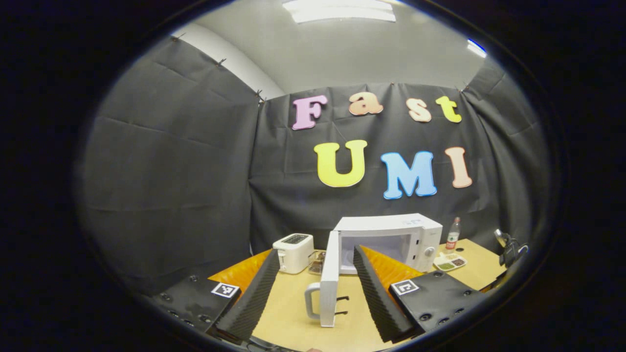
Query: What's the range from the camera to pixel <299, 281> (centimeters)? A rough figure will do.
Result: 54
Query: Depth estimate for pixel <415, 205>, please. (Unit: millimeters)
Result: 839
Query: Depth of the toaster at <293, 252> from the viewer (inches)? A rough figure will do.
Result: 24
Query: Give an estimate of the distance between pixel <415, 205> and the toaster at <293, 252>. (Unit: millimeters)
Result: 792
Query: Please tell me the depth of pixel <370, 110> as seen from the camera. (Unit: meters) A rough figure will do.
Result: 1.01
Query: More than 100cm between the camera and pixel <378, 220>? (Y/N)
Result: N
